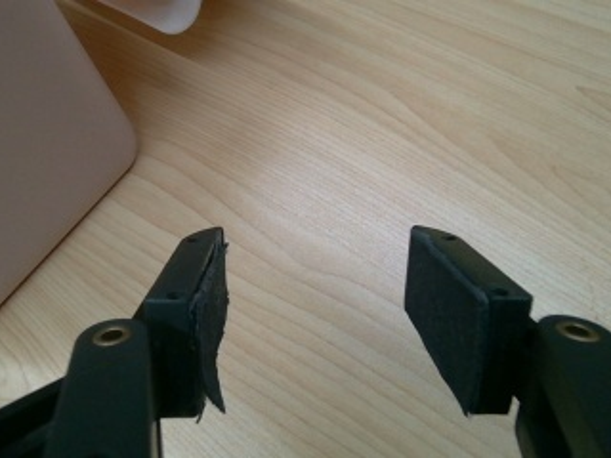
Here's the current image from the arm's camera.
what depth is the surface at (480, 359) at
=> 73 mm
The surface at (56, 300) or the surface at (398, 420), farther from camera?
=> the surface at (56, 300)
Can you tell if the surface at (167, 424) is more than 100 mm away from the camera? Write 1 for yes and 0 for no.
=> 1
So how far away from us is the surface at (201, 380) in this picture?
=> 71 mm
